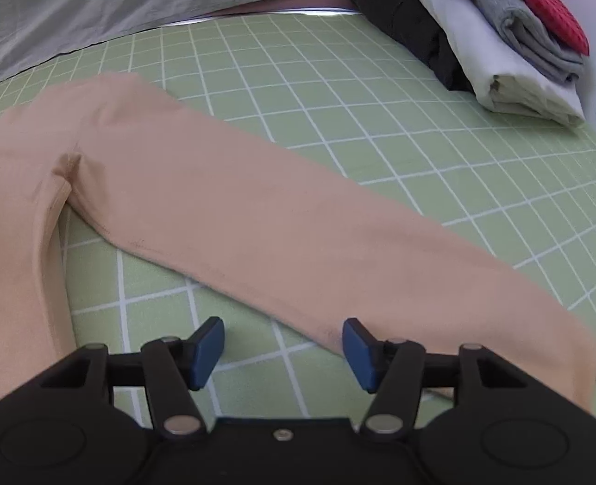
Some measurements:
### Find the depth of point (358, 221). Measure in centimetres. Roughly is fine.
21 centimeters

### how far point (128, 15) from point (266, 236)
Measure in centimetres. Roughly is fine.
42 centimeters

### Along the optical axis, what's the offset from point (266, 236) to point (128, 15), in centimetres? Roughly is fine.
16 centimeters

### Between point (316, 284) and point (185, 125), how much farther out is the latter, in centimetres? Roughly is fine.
7 centimeters

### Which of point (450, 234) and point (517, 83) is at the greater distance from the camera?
point (517, 83)

